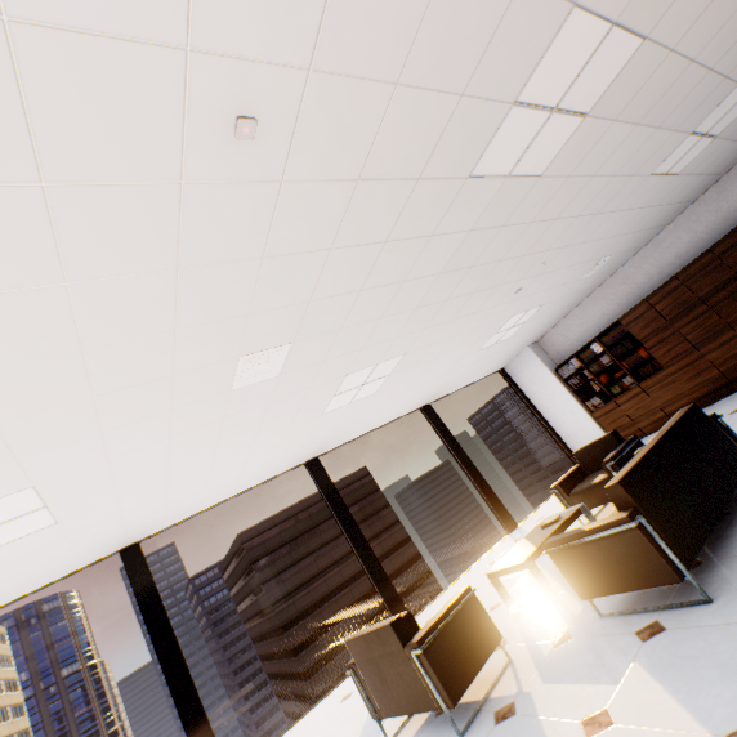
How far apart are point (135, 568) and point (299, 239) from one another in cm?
521

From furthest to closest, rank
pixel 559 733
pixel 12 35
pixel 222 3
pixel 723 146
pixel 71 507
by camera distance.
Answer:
1. pixel 723 146
2. pixel 71 507
3. pixel 559 733
4. pixel 222 3
5. pixel 12 35

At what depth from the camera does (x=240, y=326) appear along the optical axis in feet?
9.38

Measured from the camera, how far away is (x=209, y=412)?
12.0 ft

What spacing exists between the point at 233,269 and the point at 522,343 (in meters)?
8.32

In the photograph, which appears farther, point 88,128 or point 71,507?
point 71,507

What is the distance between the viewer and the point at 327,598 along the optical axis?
190 ft

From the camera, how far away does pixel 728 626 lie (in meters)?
2.23

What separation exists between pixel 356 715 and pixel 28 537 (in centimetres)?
364

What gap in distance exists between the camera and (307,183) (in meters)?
2.18

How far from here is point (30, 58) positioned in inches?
47.0

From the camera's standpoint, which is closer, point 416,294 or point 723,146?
point 416,294

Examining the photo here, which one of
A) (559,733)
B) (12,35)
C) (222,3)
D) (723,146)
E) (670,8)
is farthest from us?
(723,146)

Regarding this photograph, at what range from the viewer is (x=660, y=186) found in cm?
569

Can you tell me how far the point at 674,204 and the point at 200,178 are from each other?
308 inches

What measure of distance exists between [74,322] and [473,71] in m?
2.44

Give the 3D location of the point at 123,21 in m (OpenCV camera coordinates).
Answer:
(-0.75, -1.06, 1.25)

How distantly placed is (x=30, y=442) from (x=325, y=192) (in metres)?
2.45

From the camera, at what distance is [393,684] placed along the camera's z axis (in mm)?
3091

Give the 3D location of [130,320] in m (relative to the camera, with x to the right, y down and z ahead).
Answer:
(-1.32, -0.27, 2.23)

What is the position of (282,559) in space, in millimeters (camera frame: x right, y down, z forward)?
(-12520, 27646, 58359)

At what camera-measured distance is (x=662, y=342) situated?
8080mm

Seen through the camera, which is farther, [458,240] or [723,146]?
[723,146]
